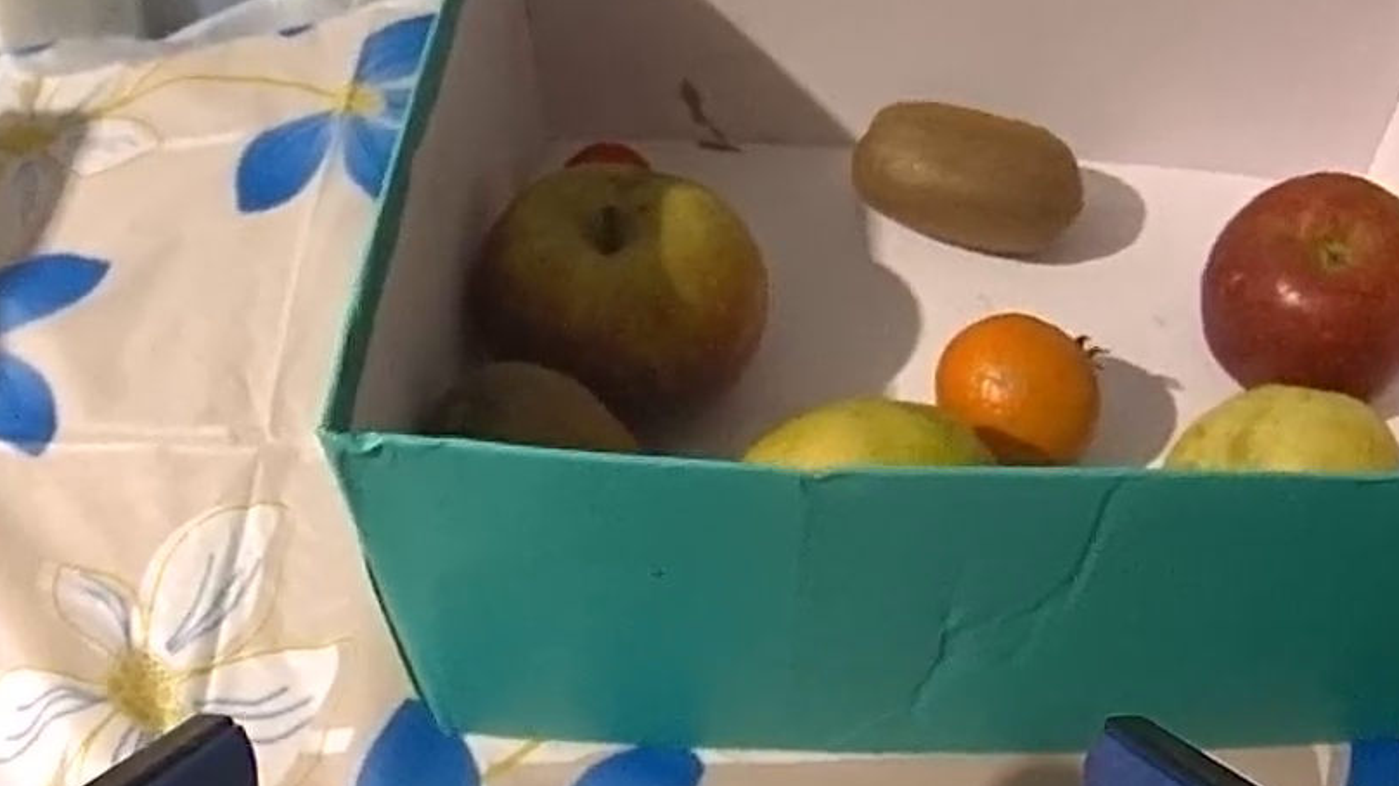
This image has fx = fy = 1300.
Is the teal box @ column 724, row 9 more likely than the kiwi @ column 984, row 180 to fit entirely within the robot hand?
no

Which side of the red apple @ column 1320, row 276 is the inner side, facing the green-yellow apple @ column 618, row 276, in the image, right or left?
left

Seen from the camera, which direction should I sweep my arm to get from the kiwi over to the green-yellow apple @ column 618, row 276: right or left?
left

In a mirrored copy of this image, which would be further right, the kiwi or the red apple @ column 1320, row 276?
the kiwi

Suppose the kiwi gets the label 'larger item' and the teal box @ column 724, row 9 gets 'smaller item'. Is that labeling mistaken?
yes

